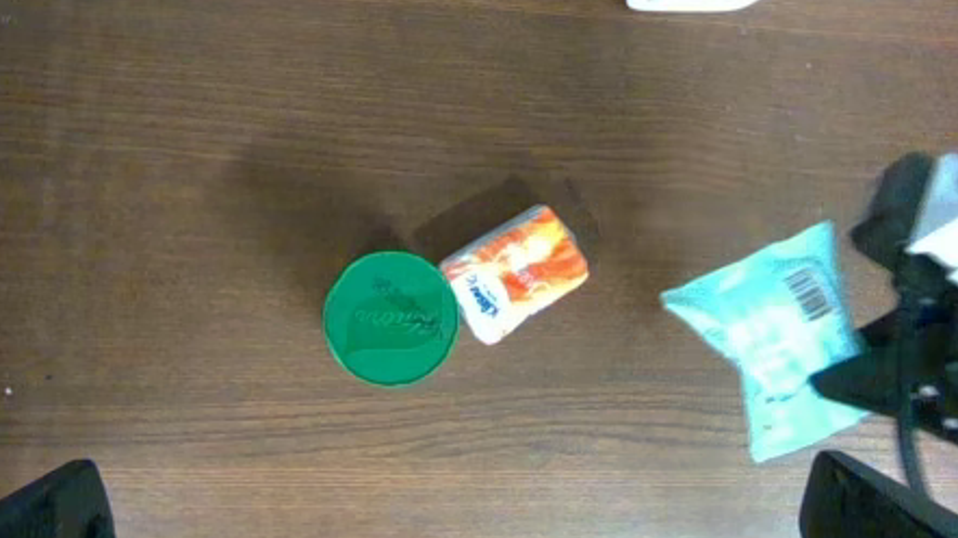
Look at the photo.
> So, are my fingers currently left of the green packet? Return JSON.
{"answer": true}
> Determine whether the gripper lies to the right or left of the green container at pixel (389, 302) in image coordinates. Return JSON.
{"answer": "right"}
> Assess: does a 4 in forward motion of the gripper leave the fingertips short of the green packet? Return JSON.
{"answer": true}
